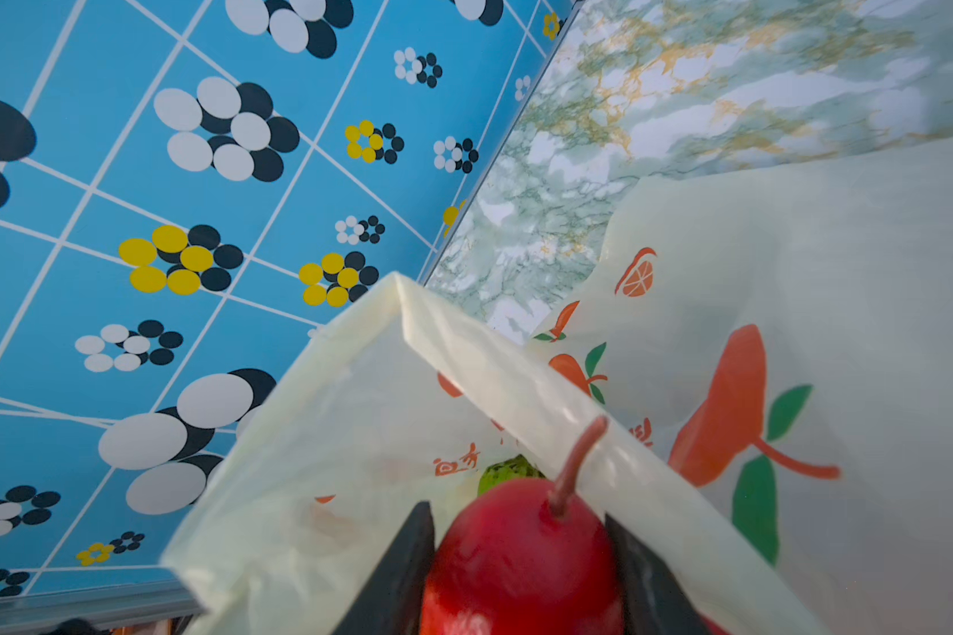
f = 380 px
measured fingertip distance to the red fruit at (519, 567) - 0.025 m
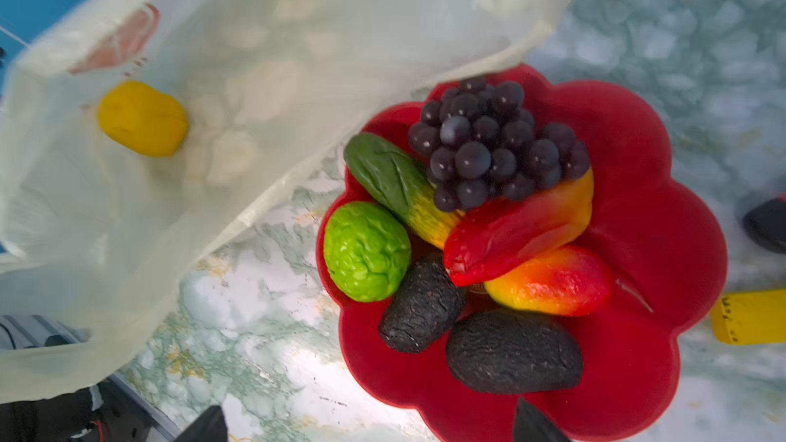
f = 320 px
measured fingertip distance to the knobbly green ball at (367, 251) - 0.128 m
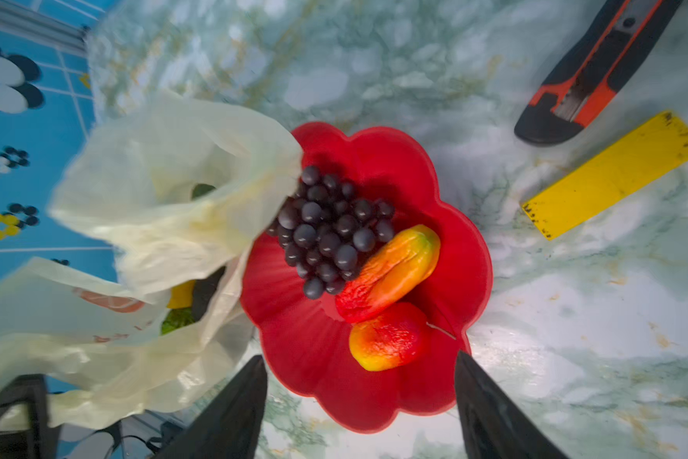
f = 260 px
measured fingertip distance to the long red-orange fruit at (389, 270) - 0.121 m
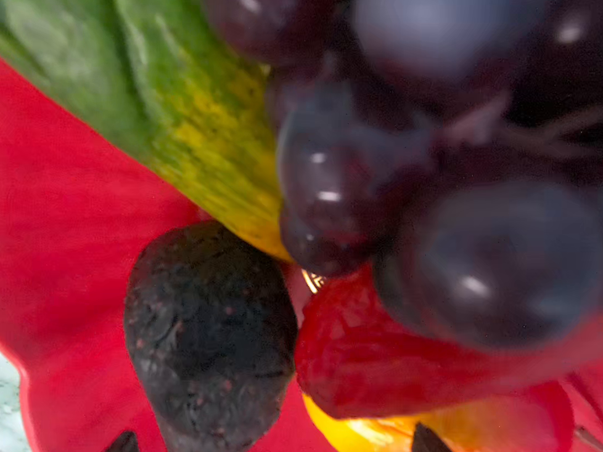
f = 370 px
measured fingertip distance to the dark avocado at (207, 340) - 0.030 m
